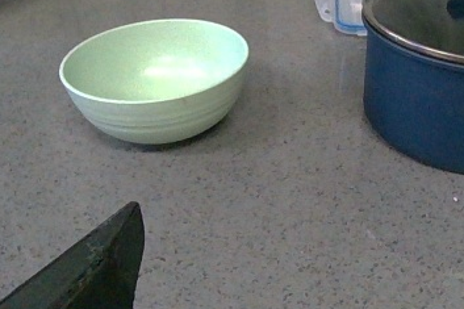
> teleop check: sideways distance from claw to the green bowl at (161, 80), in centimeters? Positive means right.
-12.8
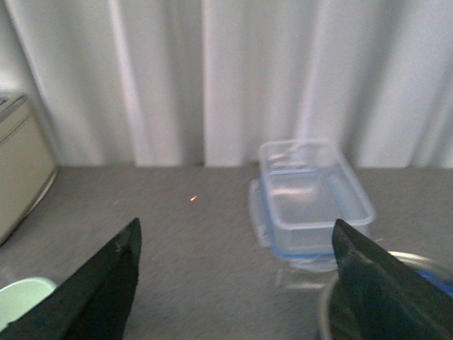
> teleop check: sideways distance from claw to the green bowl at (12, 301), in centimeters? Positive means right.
-22.4
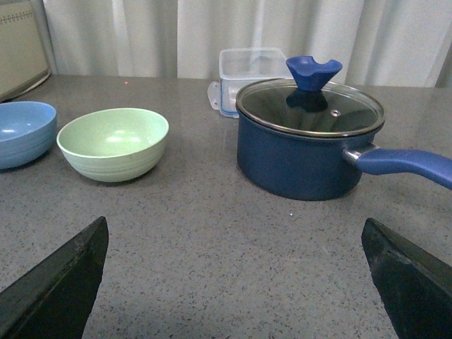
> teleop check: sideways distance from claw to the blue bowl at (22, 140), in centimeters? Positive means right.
-22.5
